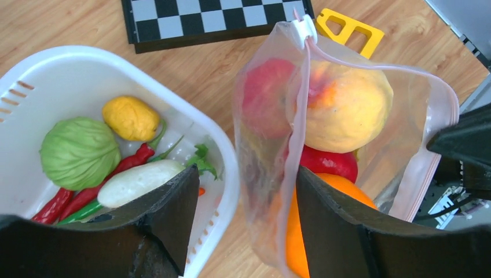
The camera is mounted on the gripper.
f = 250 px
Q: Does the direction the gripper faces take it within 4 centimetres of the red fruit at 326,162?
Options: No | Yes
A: No
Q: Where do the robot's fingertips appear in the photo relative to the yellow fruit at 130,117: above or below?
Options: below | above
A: below
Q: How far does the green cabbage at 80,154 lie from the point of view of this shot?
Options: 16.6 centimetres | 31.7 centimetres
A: 31.7 centimetres
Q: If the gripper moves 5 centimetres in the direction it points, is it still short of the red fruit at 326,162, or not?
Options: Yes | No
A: No
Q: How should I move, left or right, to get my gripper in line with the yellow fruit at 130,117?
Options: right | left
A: left
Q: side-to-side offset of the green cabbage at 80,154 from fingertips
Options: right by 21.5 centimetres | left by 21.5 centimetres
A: left by 21.5 centimetres
